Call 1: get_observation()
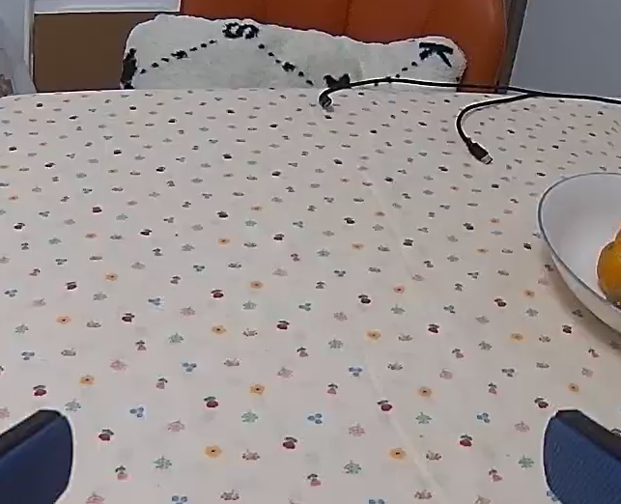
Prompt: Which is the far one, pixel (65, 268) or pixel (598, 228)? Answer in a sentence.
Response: In this photo, of pixel (65, 268) and pixel (598, 228), the more distant one is pixel (598, 228).

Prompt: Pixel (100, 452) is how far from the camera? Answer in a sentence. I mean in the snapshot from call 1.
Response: Pixel (100, 452) is at a depth of 12.6 inches.

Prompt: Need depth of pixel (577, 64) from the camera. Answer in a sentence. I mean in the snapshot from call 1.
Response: The range from the camera to pixel (577, 64) is 66.9 inches.

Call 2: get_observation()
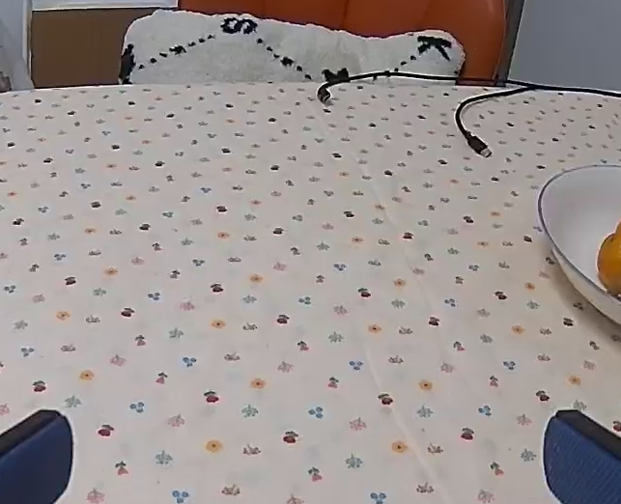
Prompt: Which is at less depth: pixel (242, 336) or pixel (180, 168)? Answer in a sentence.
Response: In the comparison between pixel (242, 336) and pixel (180, 168), the closer to the camera is pixel (242, 336).

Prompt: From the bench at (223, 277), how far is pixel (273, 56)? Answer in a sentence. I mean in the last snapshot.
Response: The distance separating the bench at (223, 277) and pixel (273, 56) is roughly 23.1 inches.

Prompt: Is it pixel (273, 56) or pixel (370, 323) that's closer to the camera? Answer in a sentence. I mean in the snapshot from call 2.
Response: In the comparison between pixel (273, 56) and pixel (370, 323), the closer to the camera is pixel (370, 323).

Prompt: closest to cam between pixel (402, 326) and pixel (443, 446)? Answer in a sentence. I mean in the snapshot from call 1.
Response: Measured from the camera, the closer of pixel (402, 326) and pixel (443, 446) is pixel (443, 446).

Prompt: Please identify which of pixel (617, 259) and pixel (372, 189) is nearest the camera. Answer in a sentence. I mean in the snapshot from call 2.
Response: In the comparison between pixel (617, 259) and pixel (372, 189), the closer to the camera is pixel (617, 259).

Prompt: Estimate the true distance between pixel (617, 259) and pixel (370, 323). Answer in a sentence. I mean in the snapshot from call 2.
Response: Going straight from pixel (617, 259) to pixel (370, 323) covers 6.6 inches.

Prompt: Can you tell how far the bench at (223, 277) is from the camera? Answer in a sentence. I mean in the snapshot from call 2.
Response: The distance from the camera to the bench at (223, 277) comes out to 17.1 inches.

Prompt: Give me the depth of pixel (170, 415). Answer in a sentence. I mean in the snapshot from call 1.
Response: Pixel (170, 415) has a depth from the camera of 13.6 inches.

